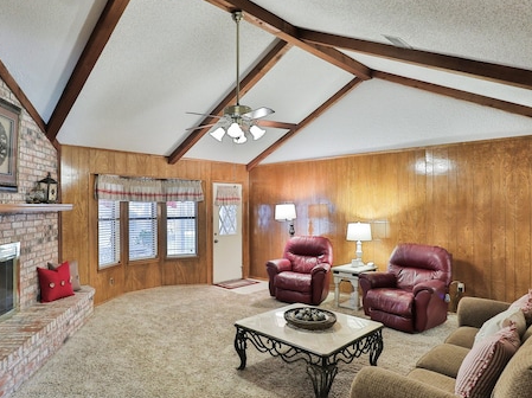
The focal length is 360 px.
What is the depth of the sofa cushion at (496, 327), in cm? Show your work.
Edges: (475, 334), (525, 329)
True span ≈ 31.6 cm
Span in pixels = √((525 - 475)² + (334 - 329)²) = 50 px
Distance from the camera = focal length × true span / span in pixels = 360 × 31.6 / 50 = 227.5 cm
